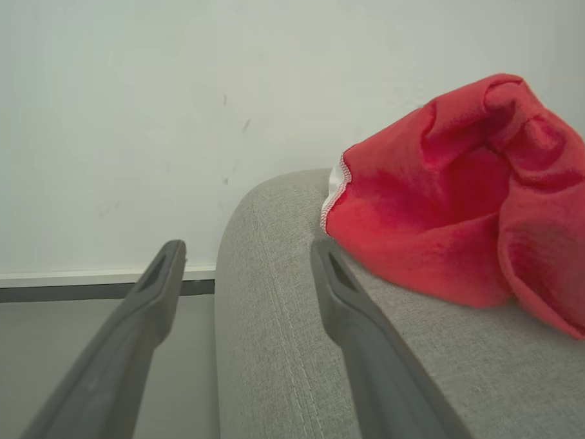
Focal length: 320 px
> Would you say the spot at (46, 157) sits under 900 mm away from the camera?
1) No
2) Yes
2
> Would you say the spot at (189, 71) sits under 200 mm away from the camera?
1) No
2) Yes
1
> Would you say the spot at (463, 40) sits under 1000 mm away from the camera?
1) No
2) Yes
2
> Would you say the spot at (91, 324) sits under 800 mm away from the camera?
1) No
2) Yes
2
> Would you say the spot at (446, 271) sits under 240 mm away from the camera?
1) No
2) Yes
2
> Would you say the spot at (565, 176) sits under 210 mm away from the camera?
1) No
2) Yes
2
> Depth of the spot at (259, 419) from the viewer?
1) 169 mm
2) 97 mm
3) 295 mm
4) 55 mm
1
